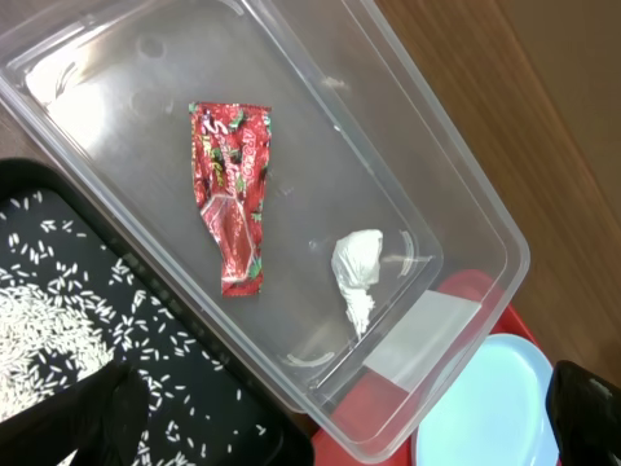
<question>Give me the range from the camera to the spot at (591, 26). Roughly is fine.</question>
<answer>41 cm</answer>
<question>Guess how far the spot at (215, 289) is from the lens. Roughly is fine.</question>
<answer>31 cm</answer>
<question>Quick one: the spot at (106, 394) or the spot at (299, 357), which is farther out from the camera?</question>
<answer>the spot at (299, 357)</answer>
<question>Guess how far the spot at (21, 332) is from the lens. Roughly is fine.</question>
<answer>26 cm</answer>
